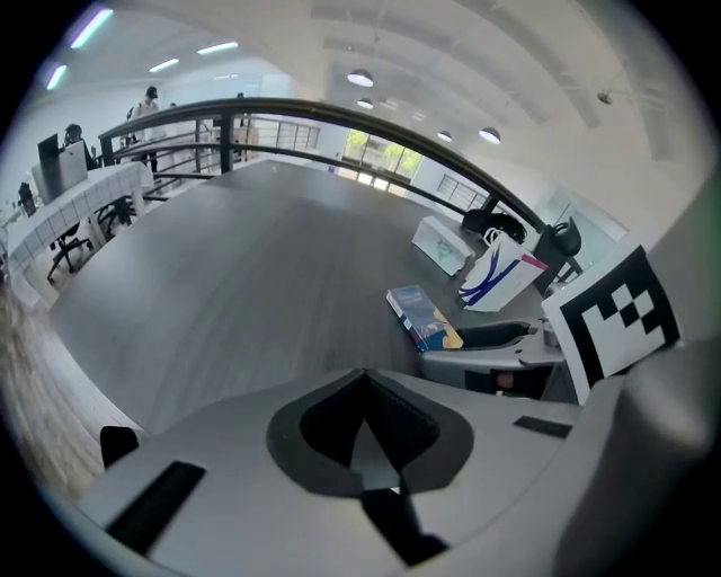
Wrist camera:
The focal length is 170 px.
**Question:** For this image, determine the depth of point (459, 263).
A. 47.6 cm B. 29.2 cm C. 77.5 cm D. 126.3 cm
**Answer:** B.

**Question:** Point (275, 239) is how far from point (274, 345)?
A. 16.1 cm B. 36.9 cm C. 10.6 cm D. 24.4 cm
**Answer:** A.

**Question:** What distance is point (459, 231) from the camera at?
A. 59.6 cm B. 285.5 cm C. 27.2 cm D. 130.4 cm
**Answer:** A.

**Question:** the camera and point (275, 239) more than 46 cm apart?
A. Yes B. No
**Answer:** B.

